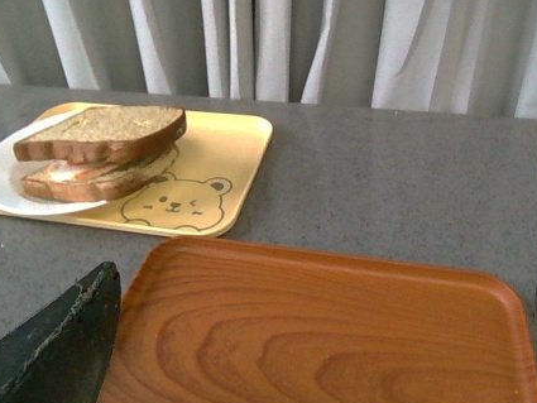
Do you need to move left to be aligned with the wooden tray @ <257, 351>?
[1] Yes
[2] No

[1]

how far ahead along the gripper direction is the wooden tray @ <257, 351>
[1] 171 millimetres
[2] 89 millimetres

[1]

